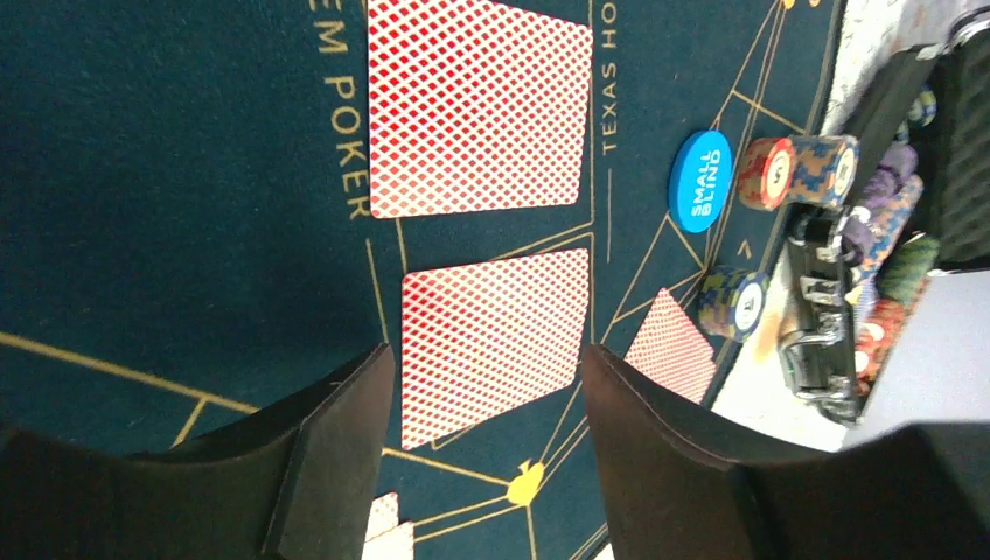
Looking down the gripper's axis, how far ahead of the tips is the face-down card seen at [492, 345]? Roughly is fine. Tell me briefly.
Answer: 21 mm forward.
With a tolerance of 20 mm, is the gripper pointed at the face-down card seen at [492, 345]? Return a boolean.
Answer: false
